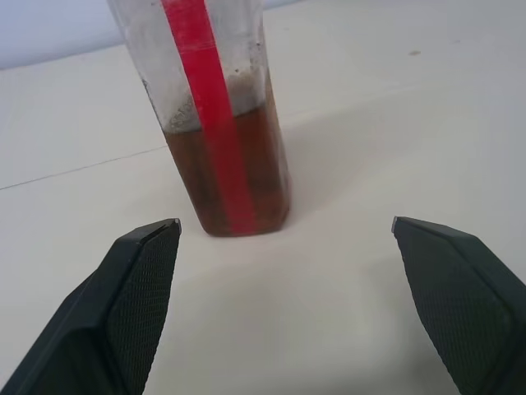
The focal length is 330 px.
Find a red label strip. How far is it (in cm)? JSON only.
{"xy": [189, 20], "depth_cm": 10.7}
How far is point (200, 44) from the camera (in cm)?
11.2
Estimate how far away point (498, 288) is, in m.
0.061
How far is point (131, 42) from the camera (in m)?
0.115
